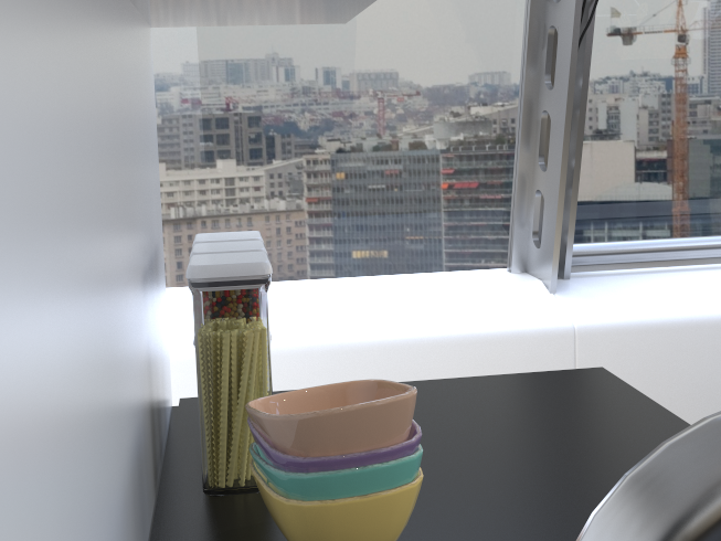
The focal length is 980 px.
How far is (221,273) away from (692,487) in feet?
3.41

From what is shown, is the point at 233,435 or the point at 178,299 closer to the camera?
the point at 233,435

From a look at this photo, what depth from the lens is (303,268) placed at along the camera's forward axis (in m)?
3.63

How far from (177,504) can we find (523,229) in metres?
2.54

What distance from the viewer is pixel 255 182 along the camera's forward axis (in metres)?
3.46

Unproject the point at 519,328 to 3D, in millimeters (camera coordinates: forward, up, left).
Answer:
(3261, -191, -528)

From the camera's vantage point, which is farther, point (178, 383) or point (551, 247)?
point (551, 247)

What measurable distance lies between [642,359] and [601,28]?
1158 millimetres

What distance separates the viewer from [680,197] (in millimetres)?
3726

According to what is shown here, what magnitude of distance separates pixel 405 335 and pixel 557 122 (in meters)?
0.88

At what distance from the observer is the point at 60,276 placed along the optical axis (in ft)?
2.17

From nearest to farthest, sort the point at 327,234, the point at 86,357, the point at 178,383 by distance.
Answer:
1. the point at 86,357
2. the point at 178,383
3. the point at 327,234

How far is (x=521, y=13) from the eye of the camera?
3.33m

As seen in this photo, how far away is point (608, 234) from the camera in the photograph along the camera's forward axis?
3.75m

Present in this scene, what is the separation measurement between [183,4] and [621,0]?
2.38 metres

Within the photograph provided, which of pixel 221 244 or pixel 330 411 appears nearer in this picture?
pixel 330 411

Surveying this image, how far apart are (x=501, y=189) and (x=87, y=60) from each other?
2864 millimetres

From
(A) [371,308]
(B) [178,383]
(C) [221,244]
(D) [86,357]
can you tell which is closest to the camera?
(D) [86,357]

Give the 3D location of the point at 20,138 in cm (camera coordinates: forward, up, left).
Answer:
(55, 7, 19)

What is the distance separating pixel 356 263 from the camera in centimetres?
365

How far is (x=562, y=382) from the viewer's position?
1.81m

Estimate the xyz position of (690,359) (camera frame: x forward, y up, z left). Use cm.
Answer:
(335, -30, -112)

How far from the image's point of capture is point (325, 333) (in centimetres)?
321
